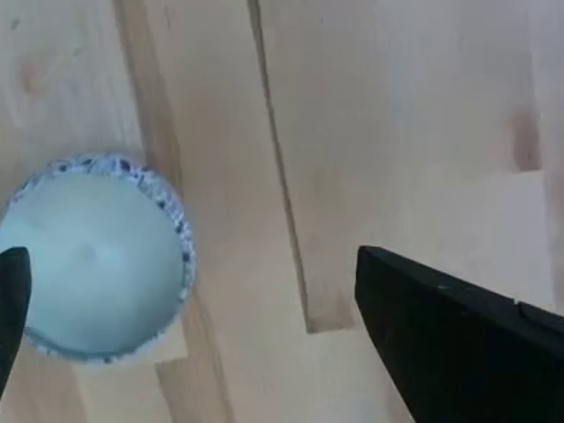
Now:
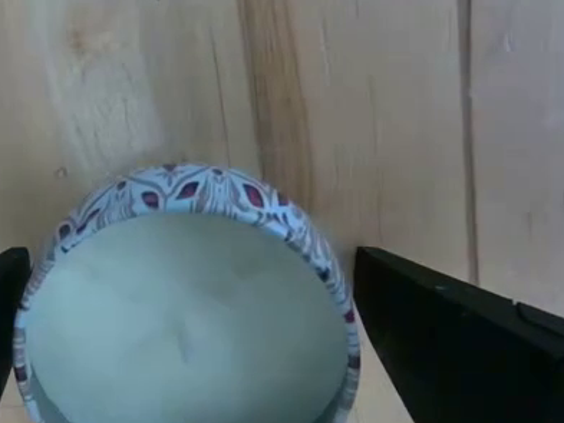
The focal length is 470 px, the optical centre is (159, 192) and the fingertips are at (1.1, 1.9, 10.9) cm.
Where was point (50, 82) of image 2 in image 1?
[10, 108]
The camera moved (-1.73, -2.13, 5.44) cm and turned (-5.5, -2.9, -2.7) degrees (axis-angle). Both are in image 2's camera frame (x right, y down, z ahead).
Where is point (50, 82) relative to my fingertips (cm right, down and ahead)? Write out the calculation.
Match in image 1: (10, 108)
Lens distortion: small
Without the rotation = (10, 108) rotated by (5.5, 2.9, 2.7) degrees = (38, 56)
Parallax in y = 56 - 82 = -26 px
Pixels from centre = 56 - 192 = -136 px
Depth = (focal length * move down - pixels from centre * move ahead) / parallax = (470 * (-2.13) - (-136) * 5.44) / (-26) = (-1001.1 - (-739.84)) / (-26) = -261.26 / (-26) = 10.0 cm
Right of the camera = (x - centre x) * depth / focal length = (50 - 159) * 10.0 / 470 = -2.3 cm
Down from the camera = (y - centre y) * depth / focal length = (82 - 192) * 10.0 / 470 = -2.3 cm
Offset = (right, down, depth) - fingertips = (-2.3, -2.3, 10.0) - (1.1, 1.9, 10.9) = (-3.4, -4.2, -0.9) cm
Between the fingers? no
